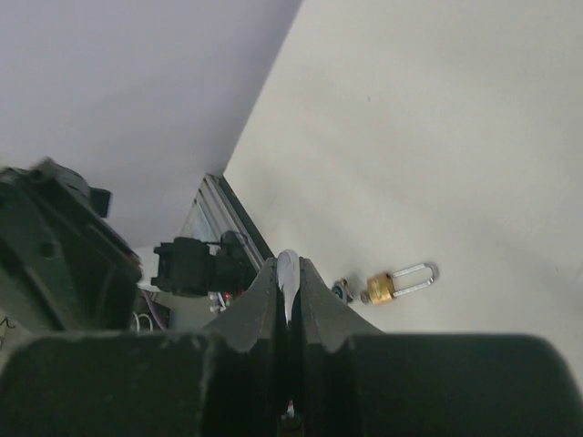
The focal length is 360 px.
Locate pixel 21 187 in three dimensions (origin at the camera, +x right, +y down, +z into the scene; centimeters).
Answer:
(-14.1, -1.9, 18.3)

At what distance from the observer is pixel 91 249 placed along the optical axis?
20.7cm

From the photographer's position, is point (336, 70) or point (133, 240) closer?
point (336, 70)

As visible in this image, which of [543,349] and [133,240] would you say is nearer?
[543,349]

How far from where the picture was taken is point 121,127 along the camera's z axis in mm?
698

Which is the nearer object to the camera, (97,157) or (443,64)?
(443,64)

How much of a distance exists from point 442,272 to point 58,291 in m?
0.309

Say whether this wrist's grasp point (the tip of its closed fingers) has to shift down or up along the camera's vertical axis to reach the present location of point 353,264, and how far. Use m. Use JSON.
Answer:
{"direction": "down", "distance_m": 0.032}

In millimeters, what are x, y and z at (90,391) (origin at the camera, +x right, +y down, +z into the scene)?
(-18, 15, 31)

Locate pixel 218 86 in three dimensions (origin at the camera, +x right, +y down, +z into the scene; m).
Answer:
(-0.155, -0.285, 0.736)

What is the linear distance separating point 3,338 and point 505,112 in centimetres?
100.5

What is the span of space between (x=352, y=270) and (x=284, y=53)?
444mm

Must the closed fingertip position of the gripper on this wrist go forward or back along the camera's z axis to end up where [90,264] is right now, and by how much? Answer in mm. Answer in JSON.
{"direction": "forward", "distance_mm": 54}

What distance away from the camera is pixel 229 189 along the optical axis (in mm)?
743

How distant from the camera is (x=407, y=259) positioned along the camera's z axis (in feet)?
1.223

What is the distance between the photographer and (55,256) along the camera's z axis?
0.609 ft

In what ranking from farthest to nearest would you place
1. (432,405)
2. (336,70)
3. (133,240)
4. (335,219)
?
(133,240) > (336,70) > (335,219) > (432,405)

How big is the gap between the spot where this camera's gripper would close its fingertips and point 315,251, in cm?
34.3

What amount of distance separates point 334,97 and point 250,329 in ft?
1.604

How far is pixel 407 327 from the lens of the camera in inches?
14.17

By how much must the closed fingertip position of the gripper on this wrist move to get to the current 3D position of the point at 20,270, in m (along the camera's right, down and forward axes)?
(-0.141, 0.007, 0.034)

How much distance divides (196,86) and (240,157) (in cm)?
17.1

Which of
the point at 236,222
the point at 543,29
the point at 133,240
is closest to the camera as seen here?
the point at 543,29

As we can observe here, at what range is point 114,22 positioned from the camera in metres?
0.597

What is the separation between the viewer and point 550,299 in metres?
0.268

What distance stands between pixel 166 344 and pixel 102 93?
74.6 cm

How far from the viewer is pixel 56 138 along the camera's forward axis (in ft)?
2.157
